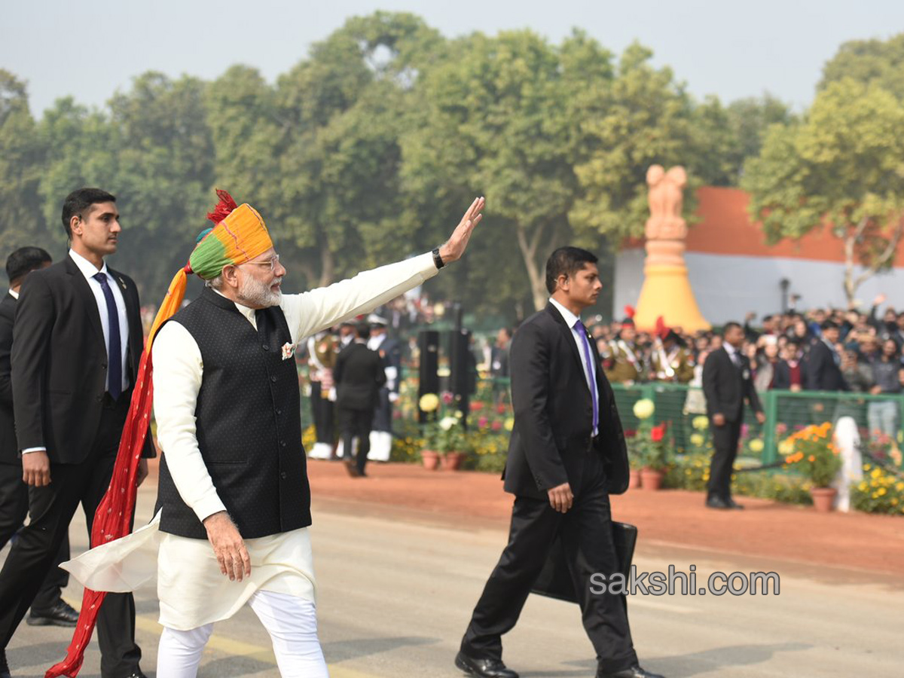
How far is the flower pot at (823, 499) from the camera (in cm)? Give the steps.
Edges: (810, 492), (836, 492)
True span ≈ 26.2 cm
Span in pixels = 836 - 810 = 26 px
Focal length ≈ 1330 px
Distance = focal length · true span / span in pixels = 1330 · 26.2 / 26 = 1340.2 cm
